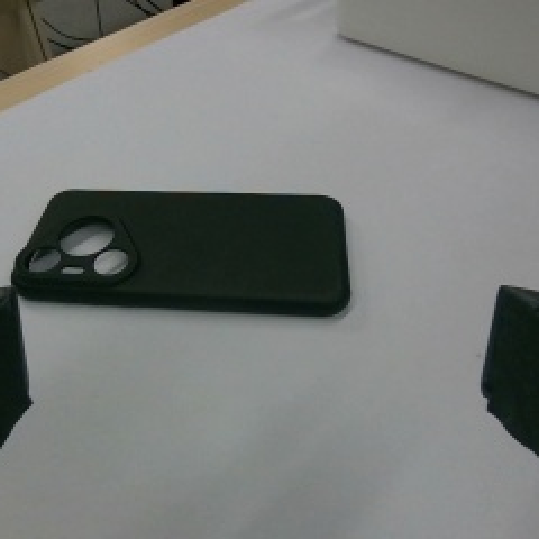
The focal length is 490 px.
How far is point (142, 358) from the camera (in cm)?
21.2
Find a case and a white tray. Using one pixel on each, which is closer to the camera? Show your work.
Case: at (189, 254), depth: about 24.1 cm
White tray: at (526, 43), depth: about 31.8 cm
Compare the depths: 24.1 < 31.8
Closer: case
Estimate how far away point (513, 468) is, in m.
0.172
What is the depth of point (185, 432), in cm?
18.7
